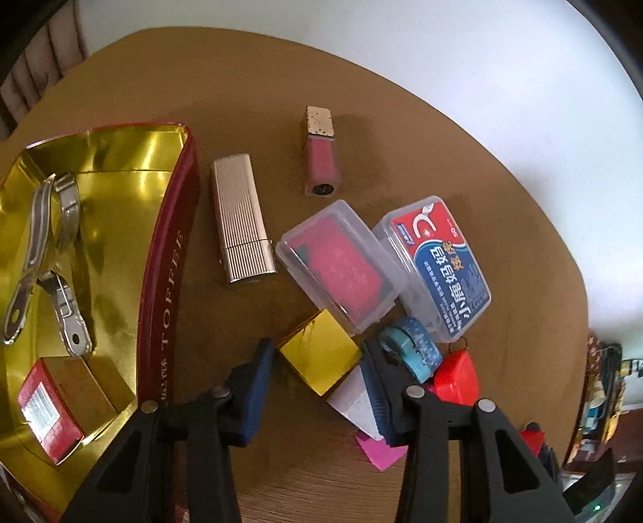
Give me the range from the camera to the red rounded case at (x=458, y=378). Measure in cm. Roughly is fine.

12 cm

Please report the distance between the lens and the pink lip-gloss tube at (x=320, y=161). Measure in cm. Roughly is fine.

15 cm

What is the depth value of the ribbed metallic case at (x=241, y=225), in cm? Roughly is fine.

12 cm

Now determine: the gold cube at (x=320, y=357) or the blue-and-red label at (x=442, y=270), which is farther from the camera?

The blue-and-red label

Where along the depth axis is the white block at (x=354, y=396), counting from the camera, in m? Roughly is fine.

0.11 m

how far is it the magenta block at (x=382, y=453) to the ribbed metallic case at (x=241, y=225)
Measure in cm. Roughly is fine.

15 cm

